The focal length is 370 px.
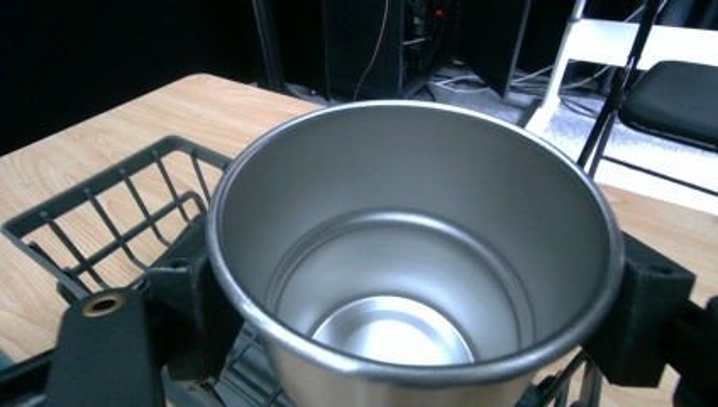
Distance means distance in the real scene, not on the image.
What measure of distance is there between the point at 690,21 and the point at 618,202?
66.13 inches

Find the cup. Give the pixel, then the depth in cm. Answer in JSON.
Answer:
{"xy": [407, 246], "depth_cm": 11.6}

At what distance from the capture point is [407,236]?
11.6 cm

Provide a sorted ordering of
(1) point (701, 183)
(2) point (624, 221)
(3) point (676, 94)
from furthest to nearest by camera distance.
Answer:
1. (1) point (701, 183)
2. (3) point (676, 94)
3. (2) point (624, 221)

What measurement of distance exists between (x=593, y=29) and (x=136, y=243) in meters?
1.639

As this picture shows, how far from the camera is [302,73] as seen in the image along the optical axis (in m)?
1.611

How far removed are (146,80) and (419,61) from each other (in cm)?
114.9

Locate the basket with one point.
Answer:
(104, 211)

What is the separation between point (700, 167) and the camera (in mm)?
1304

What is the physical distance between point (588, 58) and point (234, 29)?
135.5 centimetres

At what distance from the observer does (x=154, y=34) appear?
43.87 inches

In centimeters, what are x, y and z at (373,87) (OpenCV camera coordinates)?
(6.2, -48.2, 153.4)

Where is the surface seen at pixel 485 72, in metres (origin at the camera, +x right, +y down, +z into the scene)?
(0.565, -0.584, 1.637)

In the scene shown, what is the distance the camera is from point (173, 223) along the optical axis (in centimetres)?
30.8

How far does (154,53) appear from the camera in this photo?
1.132 metres

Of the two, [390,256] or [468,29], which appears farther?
[468,29]

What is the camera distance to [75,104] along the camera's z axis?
3.260 feet

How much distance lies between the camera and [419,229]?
0.114m

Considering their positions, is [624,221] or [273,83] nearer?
[624,221]
